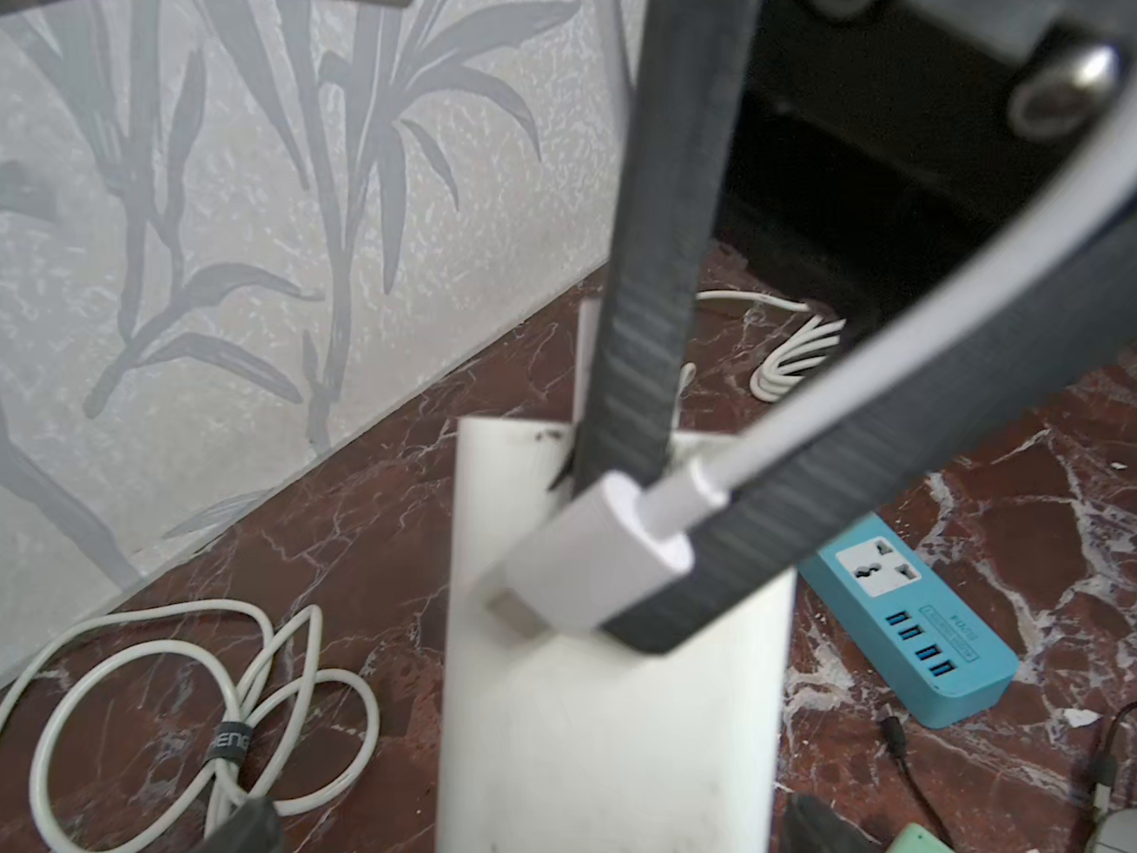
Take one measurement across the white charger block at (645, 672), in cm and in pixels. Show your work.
Actual size ≈ 4.3 cm
Edge pixels: (445, 656), (783, 684)
Size in the image = √((783 − 445)² + (684 − 656)²) = 339 px
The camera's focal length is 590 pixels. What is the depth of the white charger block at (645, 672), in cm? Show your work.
Depth = focal length × actual size / size in the image = 590 × 4.3 / 339 = 7.5 cm
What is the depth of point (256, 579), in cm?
48.1
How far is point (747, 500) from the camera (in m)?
0.060
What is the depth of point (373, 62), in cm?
51.5
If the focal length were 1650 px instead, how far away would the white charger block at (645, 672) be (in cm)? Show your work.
Depth = focal length × actual size / size in the image = 1650 × 4.3 / 339 = 20.9 cm
